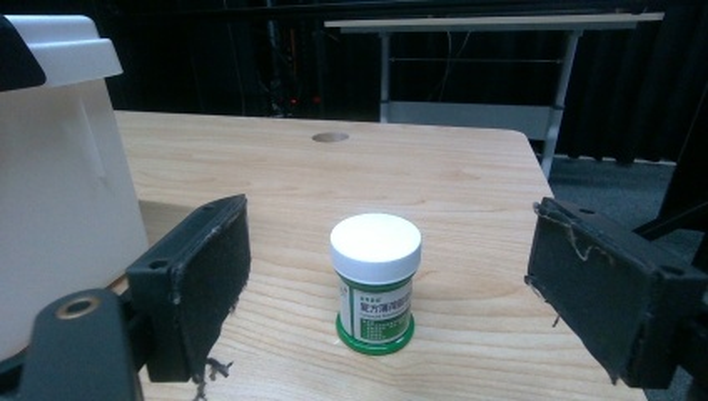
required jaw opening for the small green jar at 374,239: 1.2 inches.
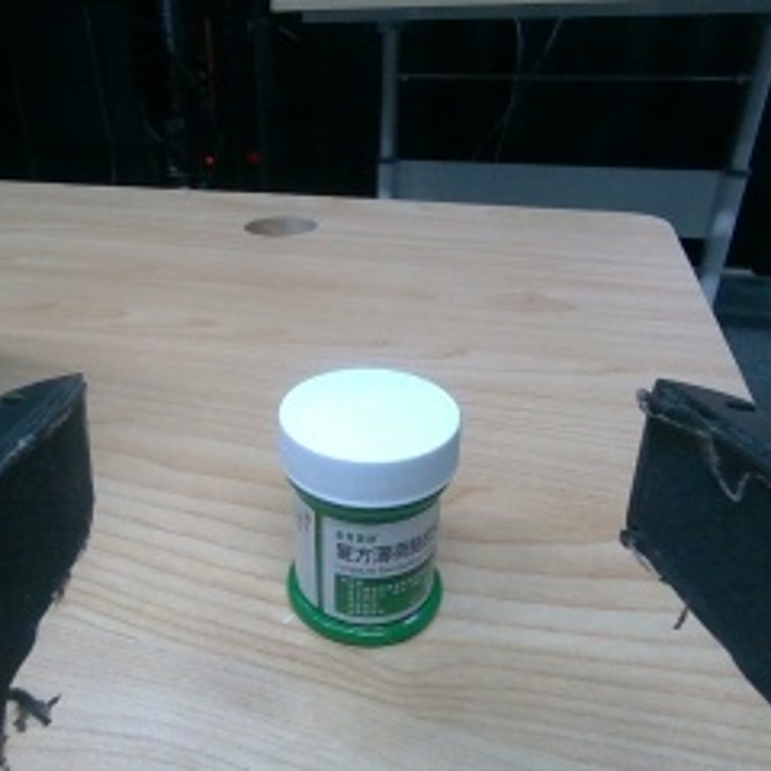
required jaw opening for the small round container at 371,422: 1.2 inches.
